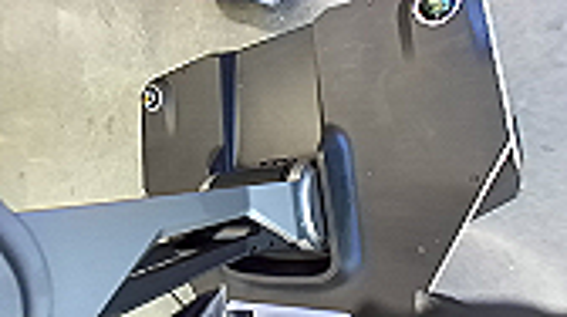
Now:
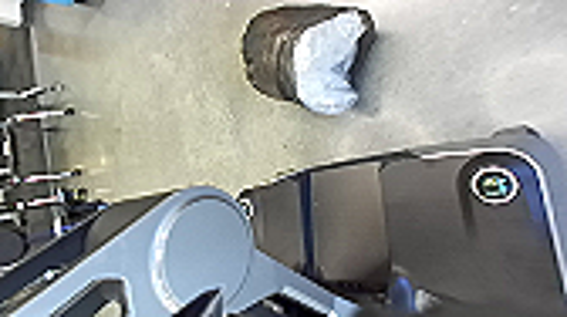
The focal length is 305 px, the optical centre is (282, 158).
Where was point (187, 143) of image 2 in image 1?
[87, 70]
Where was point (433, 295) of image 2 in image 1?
[369, 138]
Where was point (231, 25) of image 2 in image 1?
out of view
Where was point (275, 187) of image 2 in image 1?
[192, 66]
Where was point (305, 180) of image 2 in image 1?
[228, 57]
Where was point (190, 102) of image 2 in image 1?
[93, 20]
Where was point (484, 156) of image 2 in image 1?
out of view
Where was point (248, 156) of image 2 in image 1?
hidden
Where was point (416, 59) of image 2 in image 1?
out of view
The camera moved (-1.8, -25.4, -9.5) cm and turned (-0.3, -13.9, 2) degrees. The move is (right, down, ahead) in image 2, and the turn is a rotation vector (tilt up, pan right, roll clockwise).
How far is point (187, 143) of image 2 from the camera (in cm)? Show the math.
Match in image 1: (87, 70)
Lens distortion: small
With the camera's turn undone = (87, 70) rotated by (0.3, 13.9, -2) degrees = (176, 83)
Parallax in y = 83 − 143 = -60 px
Pixels from centre = 83 − 158 = -75 px
Depth = (focal length × move down − pixels from centre × move ahead) ÷ parallax = (305 × (-25.4) − (-75) × (-9.5)) ÷ (-60) = (-7747 − 712.5) ÷ (-60) = -8459.5 ÷ (-60) = 141.0 cm
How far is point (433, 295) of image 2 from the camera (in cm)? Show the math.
Match in image 1: (369, 138)
Lens distortion: small
With the camera's turn undone = (369, 138) rotated by (0.3, 13.9, -2) degrees = (456, 129)
Parallax in y = 129 − 295 = -166 px
Pixels from centre = 129 − 158 = -29 px
Depth = (focal length × move down − pixels from centre × move ahead) ÷ parallax = (305 × (-25.4) − (-29) × (-9.5)) ÷ (-166) = (-7747 − 275.5) ÷ (-166) = -8022.5 ÷ (-166) = 48.3 cm
